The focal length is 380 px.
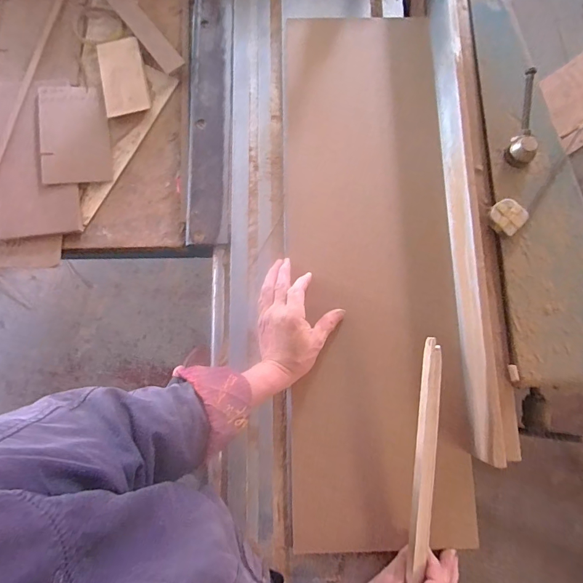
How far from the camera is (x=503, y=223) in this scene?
507 millimetres

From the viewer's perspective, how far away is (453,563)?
46.9 centimetres

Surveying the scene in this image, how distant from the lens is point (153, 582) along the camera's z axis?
0.19 meters

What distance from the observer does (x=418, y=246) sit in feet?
1.82

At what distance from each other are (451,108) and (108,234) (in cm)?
56.1

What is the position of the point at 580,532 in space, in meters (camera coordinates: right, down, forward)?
(0.978, 0.816, 1.234)

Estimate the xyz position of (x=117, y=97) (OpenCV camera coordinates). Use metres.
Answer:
(-0.290, -0.323, 0.648)

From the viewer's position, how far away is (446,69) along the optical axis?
0.57 m

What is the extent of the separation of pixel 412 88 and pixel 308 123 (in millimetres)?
177

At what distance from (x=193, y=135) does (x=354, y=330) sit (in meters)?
0.41

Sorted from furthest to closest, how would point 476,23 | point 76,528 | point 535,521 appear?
point 535,521 → point 476,23 → point 76,528

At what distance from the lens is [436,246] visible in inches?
21.98

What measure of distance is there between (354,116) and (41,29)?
0.56m

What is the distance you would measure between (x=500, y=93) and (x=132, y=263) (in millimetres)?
1305

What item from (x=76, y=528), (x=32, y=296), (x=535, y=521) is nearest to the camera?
(x=76, y=528)

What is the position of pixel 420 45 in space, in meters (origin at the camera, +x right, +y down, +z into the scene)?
(0.216, -0.409, 0.636)

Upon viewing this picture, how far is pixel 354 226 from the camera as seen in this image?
0.57 metres

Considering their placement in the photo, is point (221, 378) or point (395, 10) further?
point (395, 10)

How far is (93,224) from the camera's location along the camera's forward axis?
24.63 inches

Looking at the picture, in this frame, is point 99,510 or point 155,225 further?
point 155,225

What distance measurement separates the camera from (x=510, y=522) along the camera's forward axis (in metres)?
1.29

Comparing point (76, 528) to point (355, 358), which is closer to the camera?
point (76, 528)

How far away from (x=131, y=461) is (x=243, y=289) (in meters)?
0.30
